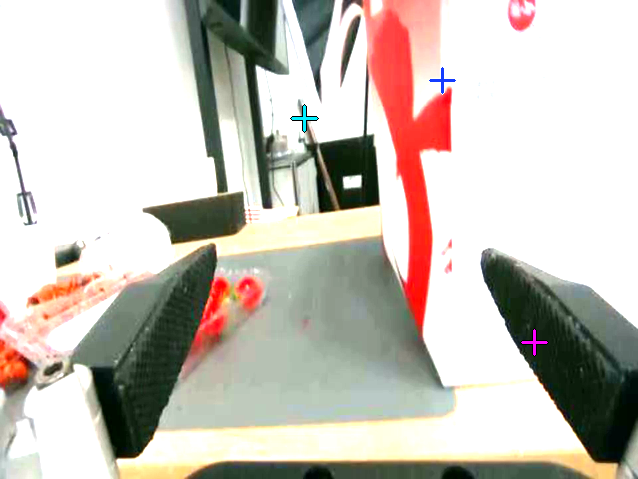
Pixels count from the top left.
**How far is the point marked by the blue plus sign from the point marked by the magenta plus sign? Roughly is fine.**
0.13 meters

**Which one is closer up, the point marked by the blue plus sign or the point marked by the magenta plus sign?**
The point marked by the magenta plus sign

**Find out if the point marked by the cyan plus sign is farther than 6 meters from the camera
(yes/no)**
No

